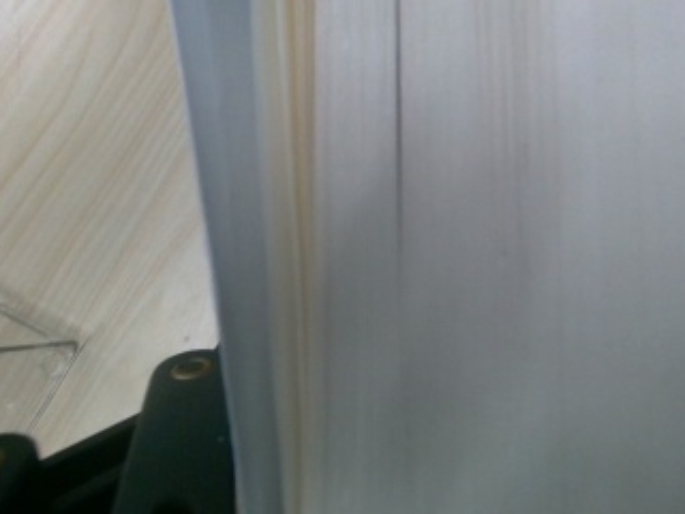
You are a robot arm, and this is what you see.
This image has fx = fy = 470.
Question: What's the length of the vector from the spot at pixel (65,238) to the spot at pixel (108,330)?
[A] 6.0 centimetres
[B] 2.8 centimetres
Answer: A

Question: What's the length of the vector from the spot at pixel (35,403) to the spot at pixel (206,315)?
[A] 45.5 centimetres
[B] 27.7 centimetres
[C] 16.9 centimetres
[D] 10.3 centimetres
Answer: D

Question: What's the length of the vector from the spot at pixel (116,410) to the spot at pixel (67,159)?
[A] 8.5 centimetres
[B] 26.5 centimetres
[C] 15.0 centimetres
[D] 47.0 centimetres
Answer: C

